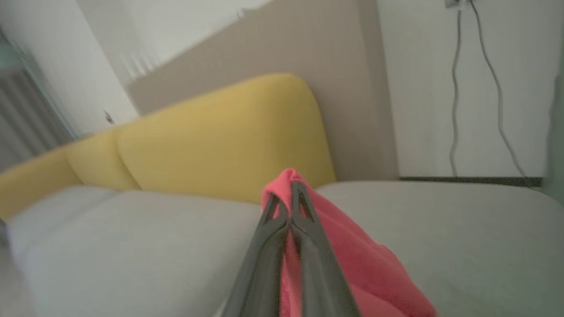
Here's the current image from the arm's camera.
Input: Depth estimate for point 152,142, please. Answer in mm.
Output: Roughly 1011 mm.
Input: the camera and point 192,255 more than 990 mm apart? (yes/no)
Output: No.
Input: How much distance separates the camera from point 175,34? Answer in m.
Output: Roughly 1.437 m.
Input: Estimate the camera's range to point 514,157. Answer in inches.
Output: Roughly 31.4 in.
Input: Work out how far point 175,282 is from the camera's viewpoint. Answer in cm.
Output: Roughly 48.9 cm.
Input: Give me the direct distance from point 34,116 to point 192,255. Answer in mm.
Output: Roughly 3303 mm.
